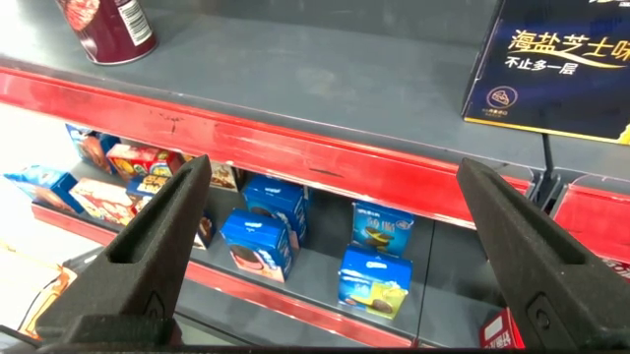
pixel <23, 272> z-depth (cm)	95
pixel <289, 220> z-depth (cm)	55
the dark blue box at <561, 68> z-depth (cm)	18
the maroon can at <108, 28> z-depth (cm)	27
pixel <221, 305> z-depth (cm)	78
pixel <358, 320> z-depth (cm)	53
